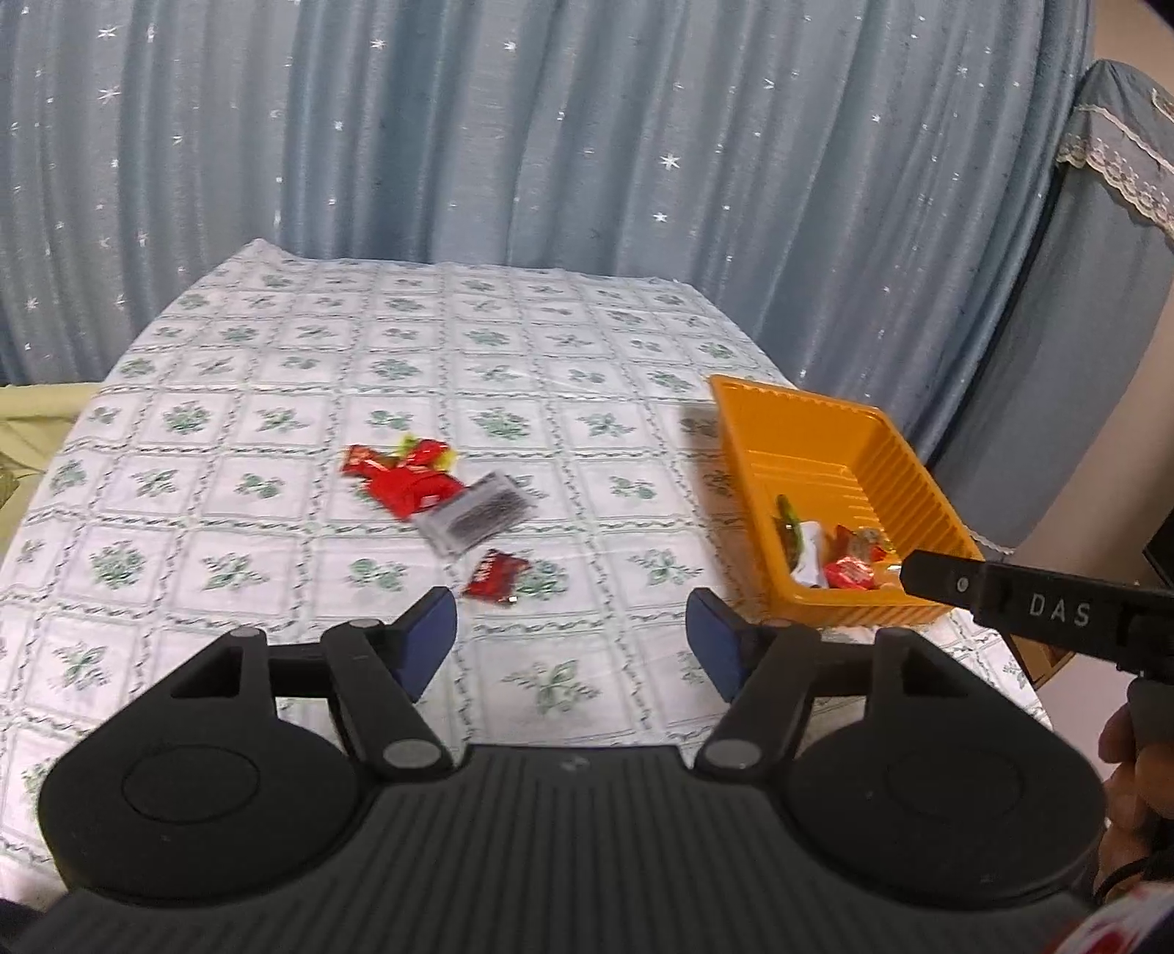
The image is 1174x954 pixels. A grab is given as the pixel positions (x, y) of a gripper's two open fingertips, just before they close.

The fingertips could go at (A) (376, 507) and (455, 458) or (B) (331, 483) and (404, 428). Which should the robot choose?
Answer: A

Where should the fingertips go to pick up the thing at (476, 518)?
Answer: [[377, 516], [464, 462]]

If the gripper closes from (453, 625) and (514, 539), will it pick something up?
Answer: Yes

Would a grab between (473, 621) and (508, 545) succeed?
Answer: Yes

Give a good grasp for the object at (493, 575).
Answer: [[483, 622], [501, 545]]

